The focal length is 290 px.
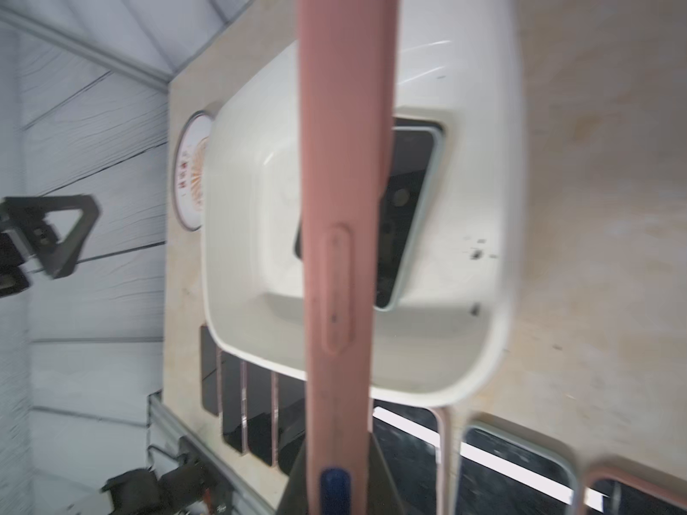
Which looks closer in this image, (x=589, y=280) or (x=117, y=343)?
(x=589, y=280)

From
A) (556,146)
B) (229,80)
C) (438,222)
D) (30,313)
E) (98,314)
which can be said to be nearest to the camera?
(556,146)

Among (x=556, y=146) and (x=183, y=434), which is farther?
(x=183, y=434)

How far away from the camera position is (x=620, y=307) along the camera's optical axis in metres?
0.181

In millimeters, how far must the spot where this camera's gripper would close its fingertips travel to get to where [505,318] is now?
106

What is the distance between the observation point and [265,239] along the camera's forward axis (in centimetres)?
40.6

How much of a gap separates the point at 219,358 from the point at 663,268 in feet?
1.779

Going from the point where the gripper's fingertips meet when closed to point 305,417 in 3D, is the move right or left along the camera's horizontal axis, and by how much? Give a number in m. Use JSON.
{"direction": "left", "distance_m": 0.048}

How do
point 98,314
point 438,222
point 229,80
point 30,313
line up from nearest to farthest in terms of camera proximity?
point 438,222 → point 229,80 → point 30,313 → point 98,314

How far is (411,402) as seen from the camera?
0.180 meters

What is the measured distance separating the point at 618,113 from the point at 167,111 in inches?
31.65

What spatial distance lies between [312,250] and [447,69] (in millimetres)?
268

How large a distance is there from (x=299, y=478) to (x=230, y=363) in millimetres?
463

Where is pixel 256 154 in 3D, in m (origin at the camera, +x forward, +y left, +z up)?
(0.395, 0.119, 0.129)

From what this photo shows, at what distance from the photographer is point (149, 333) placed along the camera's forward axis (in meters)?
0.687

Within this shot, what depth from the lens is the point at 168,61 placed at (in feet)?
2.054

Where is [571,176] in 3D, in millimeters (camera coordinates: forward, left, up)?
(199, -152, 50)

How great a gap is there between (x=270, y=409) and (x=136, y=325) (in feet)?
1.548

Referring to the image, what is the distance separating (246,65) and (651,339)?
1.792ft

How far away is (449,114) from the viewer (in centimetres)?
25.0

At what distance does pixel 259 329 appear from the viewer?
334mm

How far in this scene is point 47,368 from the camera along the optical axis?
0.569 metres

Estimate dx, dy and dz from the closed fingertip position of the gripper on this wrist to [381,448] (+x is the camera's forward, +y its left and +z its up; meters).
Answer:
(0.187, -0.039, -0.123)

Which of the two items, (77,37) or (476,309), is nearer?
(476,309)

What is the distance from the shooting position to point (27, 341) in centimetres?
54.8

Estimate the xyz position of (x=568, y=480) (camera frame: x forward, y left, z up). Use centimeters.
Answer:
(18.6, -14.8, -13.7)

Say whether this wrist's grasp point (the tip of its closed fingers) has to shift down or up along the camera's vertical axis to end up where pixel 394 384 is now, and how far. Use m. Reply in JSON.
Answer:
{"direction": "down", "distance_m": 0.027}
